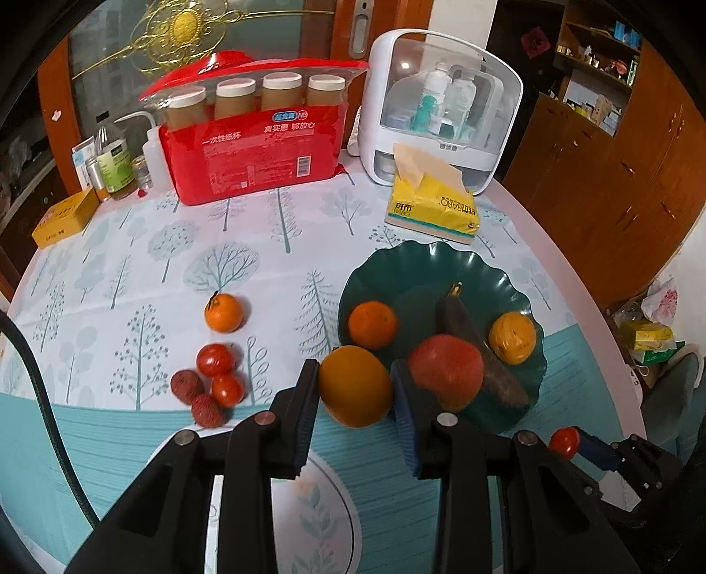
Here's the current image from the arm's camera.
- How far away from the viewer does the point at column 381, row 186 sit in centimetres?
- The point at column 381, row 186 sits 45.0 cm from the camera.
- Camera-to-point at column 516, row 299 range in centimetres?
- The z-distance from the camera to the point at column 516, row 299 is 29.7 cm.
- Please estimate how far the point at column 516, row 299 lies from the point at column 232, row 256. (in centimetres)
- A string stretched from the point at column 516, row 299 to the point at column 232, row 256 would measure 36.2 cm.
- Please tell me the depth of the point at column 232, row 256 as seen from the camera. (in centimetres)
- Looking through the camera, the point at column 232, row 256 is about 31.6 cm away.
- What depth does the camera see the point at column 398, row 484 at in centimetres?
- The distance from the camera to the point at column 398, row 484 is 19.0 cm.
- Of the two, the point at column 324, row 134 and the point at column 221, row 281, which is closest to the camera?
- Out of the point at column 324, row 134 and the point at column 221, row 281, closest to the camera is the point at column 221, row 281.
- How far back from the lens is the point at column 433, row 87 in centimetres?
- The distance between the camera and the point at column 433, row 87 comes out to 36.0 cm.
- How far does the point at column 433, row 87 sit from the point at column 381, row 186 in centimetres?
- The point at column 381, row 186 and the point at column 433, row 87 are 22.1 cm apart.
